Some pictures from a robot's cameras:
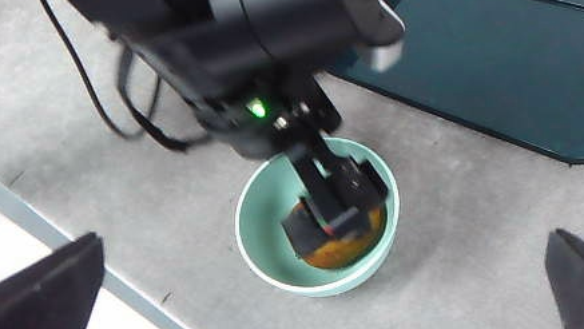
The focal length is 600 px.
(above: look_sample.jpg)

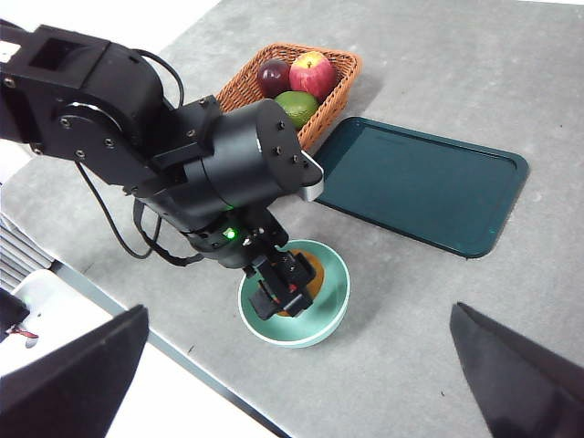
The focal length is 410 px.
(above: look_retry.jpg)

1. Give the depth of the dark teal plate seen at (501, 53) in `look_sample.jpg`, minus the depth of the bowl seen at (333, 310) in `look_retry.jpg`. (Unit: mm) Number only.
102
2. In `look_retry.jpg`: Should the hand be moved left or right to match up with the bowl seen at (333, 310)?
right
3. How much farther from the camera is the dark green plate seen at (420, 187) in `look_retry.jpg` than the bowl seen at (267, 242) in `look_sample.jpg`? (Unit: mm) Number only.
80
